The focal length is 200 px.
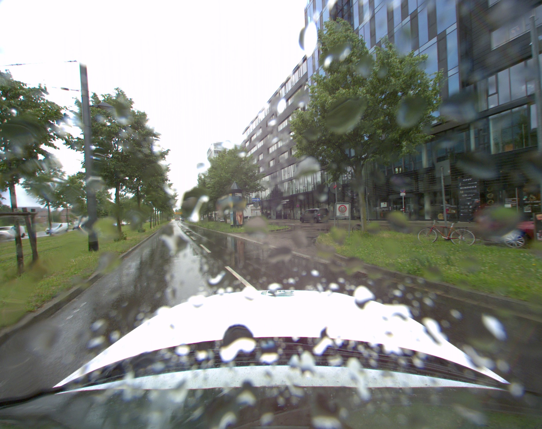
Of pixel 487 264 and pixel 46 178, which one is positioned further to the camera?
pixel 46 178

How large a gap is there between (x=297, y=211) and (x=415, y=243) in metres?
25.4

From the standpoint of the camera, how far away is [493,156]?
1525cm

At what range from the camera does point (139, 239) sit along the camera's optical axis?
47.5 ft

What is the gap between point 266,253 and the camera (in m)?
7.95

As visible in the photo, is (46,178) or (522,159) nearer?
(522,159)

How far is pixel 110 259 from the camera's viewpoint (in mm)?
7122

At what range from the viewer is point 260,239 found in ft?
42.1

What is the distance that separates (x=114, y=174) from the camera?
13239 mm

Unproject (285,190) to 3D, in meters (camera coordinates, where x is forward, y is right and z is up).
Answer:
(43.79, 2.35, 4.80)

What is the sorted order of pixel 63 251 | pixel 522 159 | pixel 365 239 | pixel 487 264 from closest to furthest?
pixel 487 264 < pixel 365 239 < pixel 63 251 < pixel 522 159

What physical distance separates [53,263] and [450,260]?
38.8 ft

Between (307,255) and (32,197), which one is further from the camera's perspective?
(32,197)

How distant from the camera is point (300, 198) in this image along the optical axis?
38462 millimetres

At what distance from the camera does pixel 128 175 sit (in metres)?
13.4

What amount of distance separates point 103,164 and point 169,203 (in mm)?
33028

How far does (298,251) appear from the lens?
8.30m

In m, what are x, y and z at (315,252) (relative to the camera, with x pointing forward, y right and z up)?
(7.71, 1.54, -1.48)

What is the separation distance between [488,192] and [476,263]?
21.2 metres

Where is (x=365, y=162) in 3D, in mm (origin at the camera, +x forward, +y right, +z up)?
(8373, 3734, 2083)

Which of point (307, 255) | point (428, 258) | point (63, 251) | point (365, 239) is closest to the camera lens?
point (428, 258)

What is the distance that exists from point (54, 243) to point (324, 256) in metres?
20.7

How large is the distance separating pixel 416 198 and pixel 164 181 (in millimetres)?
27376
